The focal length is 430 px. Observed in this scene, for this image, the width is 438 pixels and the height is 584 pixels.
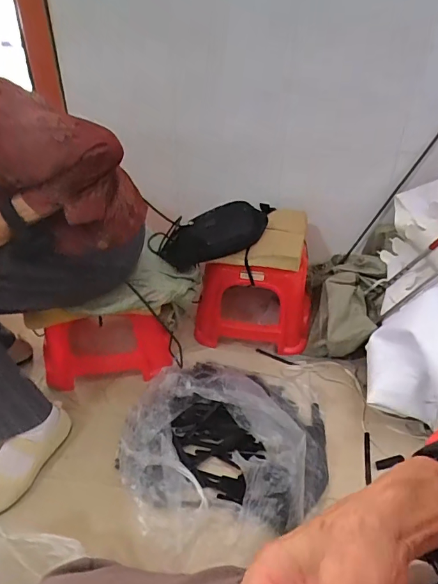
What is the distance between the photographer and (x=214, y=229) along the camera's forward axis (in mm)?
1138

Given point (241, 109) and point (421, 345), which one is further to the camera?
point (241, 109)

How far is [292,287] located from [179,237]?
32.6 centimetres

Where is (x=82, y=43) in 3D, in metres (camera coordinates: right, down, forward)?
(-0.335, -0.611, 1.052)

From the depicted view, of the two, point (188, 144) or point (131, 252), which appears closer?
point (131, 252)

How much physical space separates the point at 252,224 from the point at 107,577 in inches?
36.68

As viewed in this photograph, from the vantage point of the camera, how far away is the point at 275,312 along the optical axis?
1.435 m

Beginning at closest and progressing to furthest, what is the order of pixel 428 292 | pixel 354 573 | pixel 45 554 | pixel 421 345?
pixel 354 573, pixel 45 554, pixel 421 345, pixel 428 292

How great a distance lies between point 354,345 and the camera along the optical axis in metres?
1.113

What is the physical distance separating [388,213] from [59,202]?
0.988m

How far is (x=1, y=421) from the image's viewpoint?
2.700 feet

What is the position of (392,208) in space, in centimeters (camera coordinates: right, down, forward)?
(51.5, -24.7, 126.8)

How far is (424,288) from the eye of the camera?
109.5cm

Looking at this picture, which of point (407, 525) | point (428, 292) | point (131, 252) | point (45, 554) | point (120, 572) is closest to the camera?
point (407, 525)

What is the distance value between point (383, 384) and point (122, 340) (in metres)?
0.632

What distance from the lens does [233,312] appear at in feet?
4.753

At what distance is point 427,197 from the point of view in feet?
3.862

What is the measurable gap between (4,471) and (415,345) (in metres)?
0.896

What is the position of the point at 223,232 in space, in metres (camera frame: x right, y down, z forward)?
(0.011, -0.160, 1.150)

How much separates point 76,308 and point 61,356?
10.59 inches

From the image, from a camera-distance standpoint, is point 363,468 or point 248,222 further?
point 248,222

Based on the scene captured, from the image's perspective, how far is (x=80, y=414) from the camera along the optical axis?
101.2 centimetres

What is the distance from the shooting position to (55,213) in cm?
68.2
